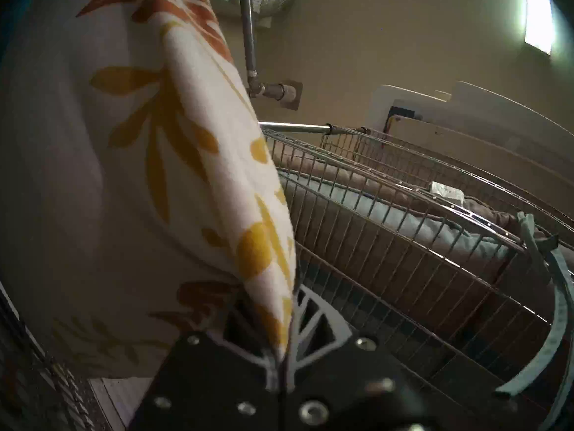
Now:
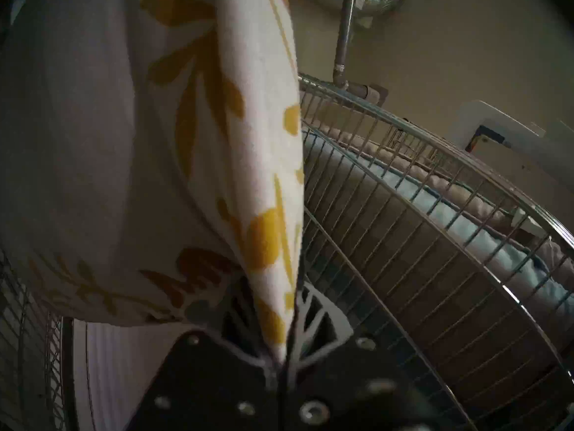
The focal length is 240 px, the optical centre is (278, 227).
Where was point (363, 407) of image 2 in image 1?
on the gripper
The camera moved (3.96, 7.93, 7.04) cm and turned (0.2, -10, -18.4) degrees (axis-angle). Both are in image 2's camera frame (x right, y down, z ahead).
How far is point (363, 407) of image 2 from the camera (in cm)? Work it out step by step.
Same point in image 1: it moves with the camera, so can't triangulate
Depth ~ 5.0 cm
